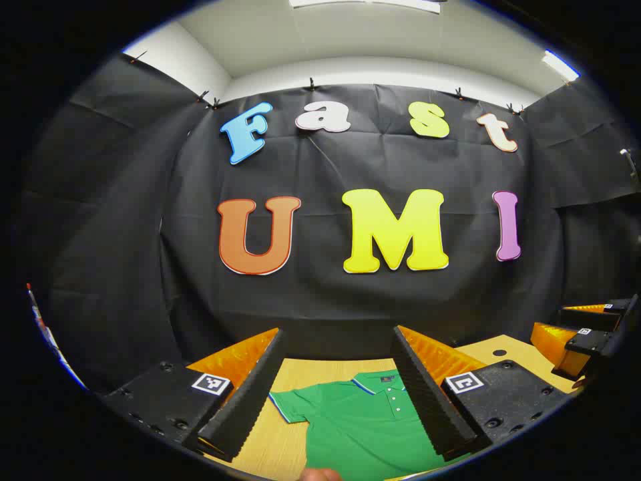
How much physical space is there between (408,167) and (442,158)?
17.2 centimetres

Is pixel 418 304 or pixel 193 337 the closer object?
pixel 418 304

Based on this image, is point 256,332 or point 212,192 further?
point 212,192

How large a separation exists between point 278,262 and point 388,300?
0.37 metres

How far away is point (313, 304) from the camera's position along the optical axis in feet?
2.09

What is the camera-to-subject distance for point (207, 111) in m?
0.99

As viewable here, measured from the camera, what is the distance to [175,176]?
77.8 cm

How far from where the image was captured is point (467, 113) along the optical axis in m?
0.73

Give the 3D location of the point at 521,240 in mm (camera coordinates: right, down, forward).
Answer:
(679, -2, 487)

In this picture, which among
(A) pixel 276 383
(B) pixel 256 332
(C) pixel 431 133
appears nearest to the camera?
(A) pixel 276 383

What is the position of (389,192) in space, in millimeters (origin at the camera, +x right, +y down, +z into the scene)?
(236, -189, 694)

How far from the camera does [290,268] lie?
675 mm

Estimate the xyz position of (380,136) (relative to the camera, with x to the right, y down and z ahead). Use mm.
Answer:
(248, -514, 799)

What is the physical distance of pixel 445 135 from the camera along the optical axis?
74.6 centimetres

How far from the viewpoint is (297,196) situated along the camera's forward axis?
29.67 inches

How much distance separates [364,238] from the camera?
659mm

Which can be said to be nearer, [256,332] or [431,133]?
[256,332]

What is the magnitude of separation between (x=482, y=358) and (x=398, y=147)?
3.092 ft

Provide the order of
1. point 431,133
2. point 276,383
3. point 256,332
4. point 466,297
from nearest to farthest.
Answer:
point 276,383, point 466,297, point 256,332, point 431,133

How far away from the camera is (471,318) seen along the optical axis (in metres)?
0.55

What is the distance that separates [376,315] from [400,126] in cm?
90.6

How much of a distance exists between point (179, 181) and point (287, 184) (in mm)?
511

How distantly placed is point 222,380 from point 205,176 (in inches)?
38.00
